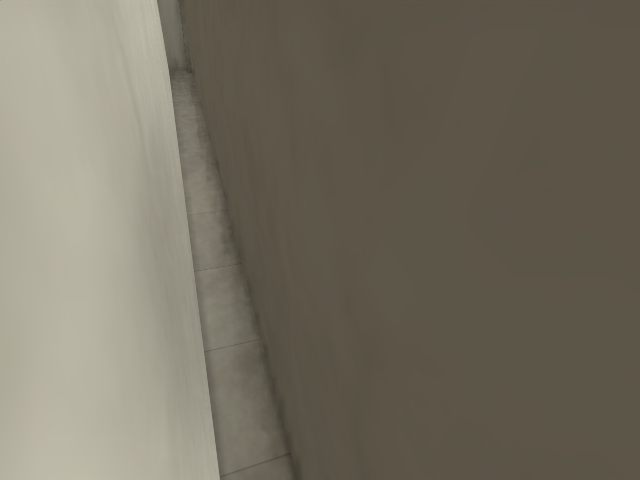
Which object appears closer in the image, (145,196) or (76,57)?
(76,57)

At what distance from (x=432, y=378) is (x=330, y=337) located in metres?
0.38

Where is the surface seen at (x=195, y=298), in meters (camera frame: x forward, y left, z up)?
(1.931, 0.648, -0.305)

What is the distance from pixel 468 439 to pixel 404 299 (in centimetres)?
15.9

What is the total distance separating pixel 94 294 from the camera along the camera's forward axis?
255 millimetres

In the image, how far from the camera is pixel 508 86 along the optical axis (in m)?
0.27

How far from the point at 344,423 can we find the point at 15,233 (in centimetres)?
75.2

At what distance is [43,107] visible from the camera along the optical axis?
215mm

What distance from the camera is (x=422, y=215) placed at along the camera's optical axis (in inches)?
15.51

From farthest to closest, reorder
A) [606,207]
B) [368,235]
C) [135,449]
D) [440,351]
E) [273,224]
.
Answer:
[273,224], [368,235], [440,351], [135,449], [606,207]

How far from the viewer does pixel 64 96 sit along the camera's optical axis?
0.26m

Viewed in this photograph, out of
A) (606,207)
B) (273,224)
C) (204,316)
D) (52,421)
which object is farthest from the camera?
(204,316)

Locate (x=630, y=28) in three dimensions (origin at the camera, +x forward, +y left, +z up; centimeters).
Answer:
(19.1, -16.0, 10.9)

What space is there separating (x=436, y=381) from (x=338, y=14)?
49.2 centimetres

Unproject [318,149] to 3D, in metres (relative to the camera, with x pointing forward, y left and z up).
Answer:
(0.674, 0.003, 0.165)

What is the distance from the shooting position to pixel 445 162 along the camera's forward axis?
0.35 m

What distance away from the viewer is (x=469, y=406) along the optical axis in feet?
1.20

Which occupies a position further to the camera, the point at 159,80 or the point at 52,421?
the point at 159,80

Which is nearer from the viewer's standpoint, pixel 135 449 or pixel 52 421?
pixel 52 421

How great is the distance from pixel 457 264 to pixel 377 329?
22.9 centimetres

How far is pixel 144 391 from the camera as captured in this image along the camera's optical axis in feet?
1.20

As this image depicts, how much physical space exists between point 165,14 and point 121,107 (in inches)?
204.17

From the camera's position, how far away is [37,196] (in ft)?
0.62
